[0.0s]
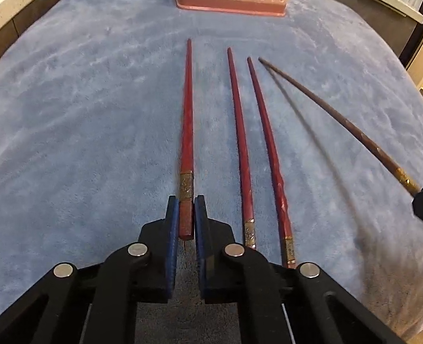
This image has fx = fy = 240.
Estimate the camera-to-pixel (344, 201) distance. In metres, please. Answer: I'd say 0.190 meters.
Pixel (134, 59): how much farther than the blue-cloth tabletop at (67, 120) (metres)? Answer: It's 0.047 meters farther away.
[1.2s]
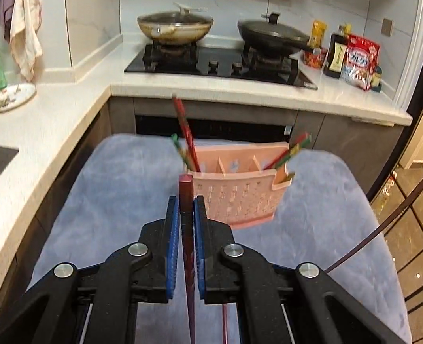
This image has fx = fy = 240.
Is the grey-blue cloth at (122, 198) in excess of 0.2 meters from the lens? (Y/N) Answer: Y.
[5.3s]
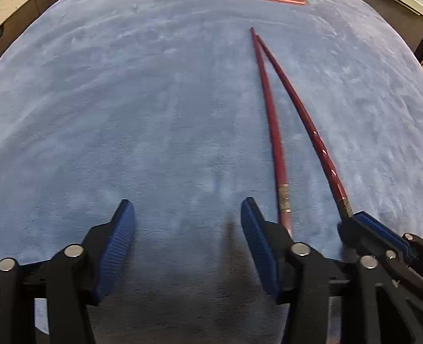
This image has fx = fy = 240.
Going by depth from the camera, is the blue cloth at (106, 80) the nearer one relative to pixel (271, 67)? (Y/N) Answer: Y.
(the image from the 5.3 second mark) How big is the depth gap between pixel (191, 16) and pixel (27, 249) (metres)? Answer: Depth difference is 0.131 meters.
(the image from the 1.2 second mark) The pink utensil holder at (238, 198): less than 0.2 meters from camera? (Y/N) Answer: N.
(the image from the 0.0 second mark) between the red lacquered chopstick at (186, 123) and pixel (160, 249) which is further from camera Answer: My answer is the red lacquered chopstick at (186, 123).
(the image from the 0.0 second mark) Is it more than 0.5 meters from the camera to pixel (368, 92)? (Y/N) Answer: N.
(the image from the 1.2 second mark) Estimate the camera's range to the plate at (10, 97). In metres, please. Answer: Roughly 0.578 meters from the viewpoint.
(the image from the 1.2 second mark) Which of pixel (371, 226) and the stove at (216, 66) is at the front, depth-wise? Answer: Pixel (371, 226), I think.
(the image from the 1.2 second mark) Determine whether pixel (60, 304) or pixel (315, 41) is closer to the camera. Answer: I'd say pixel (60, 304).
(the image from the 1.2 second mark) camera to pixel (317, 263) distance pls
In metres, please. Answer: It's 0.407 meters away.
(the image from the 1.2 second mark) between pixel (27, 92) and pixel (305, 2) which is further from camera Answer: Pixel (305, 2), it's more distant.
